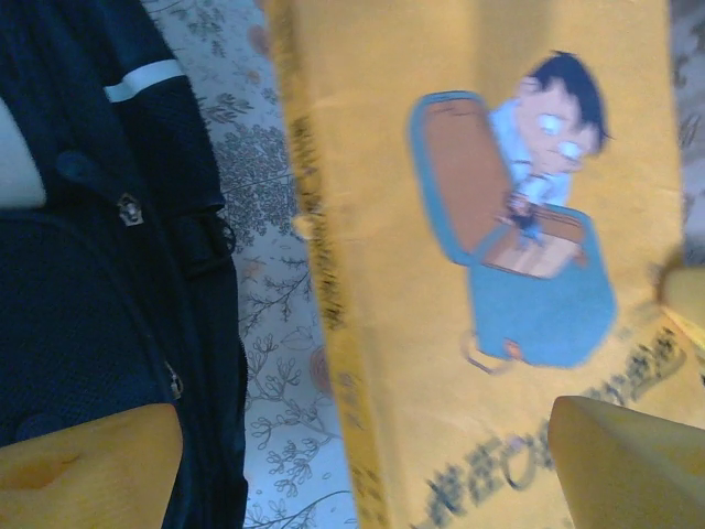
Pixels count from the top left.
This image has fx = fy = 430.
(1) Is it true that the yellow book at (x=483, y=148) is anywhere but the right half of the image?
Solution: no
(2) Would the backpack at (x=118, y=281) have to move leftward in the picture to reach its centre?
Solution: no
